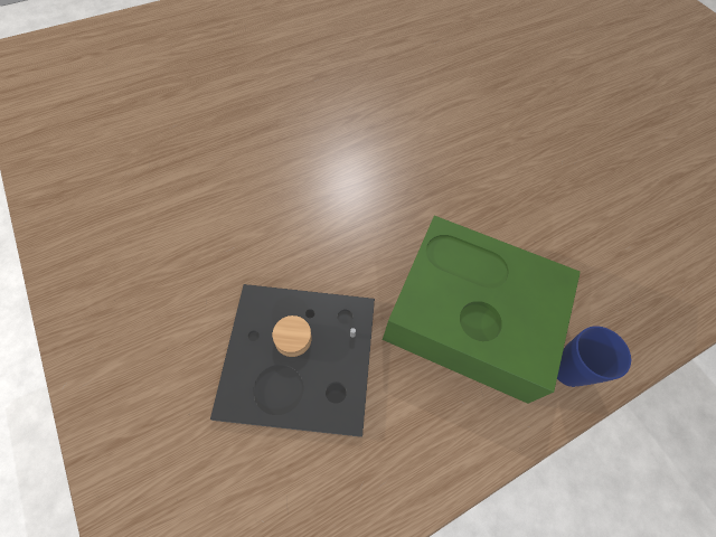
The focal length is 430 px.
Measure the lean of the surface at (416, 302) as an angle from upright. 90°
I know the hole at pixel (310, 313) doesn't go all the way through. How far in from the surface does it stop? 0.8 cm
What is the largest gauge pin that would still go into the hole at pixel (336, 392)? 2.2 cm
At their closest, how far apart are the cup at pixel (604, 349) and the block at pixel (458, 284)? 0.8 cm
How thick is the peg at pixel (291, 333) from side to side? 4.1 cm
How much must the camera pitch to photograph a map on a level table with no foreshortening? 28°
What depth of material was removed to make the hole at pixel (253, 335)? 0.5 cm
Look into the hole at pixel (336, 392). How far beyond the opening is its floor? 0.8 cm
